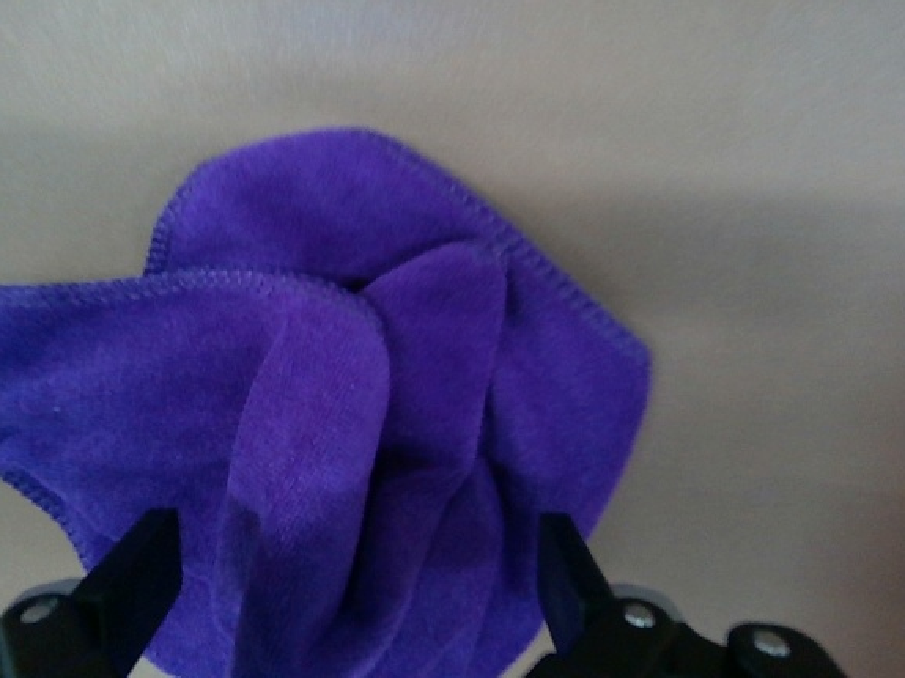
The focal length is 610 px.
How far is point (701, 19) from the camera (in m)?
0.145
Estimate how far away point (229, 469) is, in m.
0.167
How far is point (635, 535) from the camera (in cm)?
18.8
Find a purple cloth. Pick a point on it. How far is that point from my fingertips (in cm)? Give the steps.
Where the fingertips would meet: pixel (365, 524), depth ≈ 16.4 cm
Purple cloth: pixel (347, 372), depth ≈ 14.9 cm
Ahead = object depth - fingertip depth = 14.9 - 16.4 = -1.5 cm
Right of the fingertips ≈ -0.3 cm
Down from the fingertips ≈ -4.3 cm
Total distance = √(ahead² + right² + down²) = √((-1.5)² + (-0.3)² + (-4.3)²) = 4.6 cm
